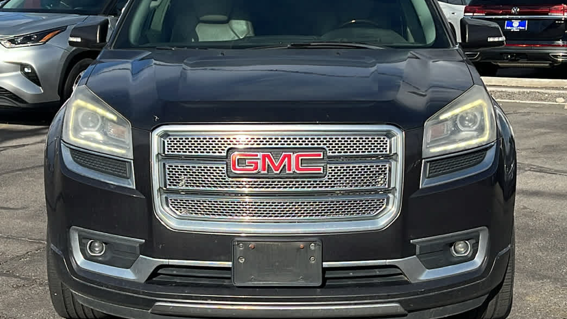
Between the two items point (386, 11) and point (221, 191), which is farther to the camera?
point (386, 11)

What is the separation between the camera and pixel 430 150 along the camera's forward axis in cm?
360

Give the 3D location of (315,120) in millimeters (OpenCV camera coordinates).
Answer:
(121, -145, 3536)

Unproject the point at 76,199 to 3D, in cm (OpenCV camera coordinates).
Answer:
(-81, 16, 370)

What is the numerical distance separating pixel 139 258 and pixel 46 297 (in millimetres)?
1289

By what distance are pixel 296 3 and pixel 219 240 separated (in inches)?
77.0

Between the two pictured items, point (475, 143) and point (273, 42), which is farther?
point (273, 42)

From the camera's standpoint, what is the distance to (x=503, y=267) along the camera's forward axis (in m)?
3.82

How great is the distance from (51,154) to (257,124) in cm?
95

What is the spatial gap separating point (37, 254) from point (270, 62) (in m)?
2.06

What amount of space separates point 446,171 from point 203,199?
936 mm

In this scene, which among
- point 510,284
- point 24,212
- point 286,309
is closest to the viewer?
point 286,309

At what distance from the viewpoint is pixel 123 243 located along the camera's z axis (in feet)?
11.8

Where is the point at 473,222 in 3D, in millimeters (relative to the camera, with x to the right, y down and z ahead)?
(734, 243, 3658)

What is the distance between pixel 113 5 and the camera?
429 inches

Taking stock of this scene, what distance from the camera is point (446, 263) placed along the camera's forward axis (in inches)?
143

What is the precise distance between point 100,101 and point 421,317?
5.05ft

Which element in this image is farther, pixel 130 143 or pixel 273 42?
pixel 273 42

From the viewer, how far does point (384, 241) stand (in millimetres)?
3529

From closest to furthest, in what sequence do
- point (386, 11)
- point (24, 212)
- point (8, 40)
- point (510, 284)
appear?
point (510, 284), point (386, 11), point (24, 212), point (8, 40)

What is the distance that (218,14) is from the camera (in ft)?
16.5

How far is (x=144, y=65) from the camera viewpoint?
14.0ft

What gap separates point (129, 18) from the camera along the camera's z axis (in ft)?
16.6
